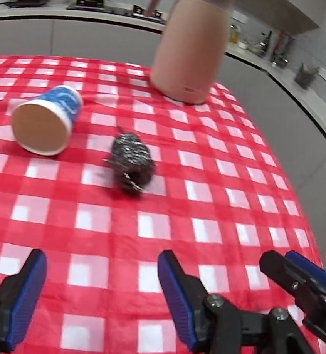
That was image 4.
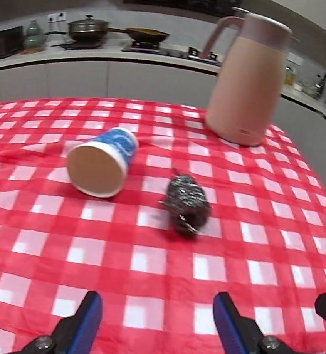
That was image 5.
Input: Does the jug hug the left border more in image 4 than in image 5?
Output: Yes
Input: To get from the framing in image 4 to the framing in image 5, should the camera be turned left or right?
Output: Left
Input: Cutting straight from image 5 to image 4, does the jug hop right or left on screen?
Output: Left
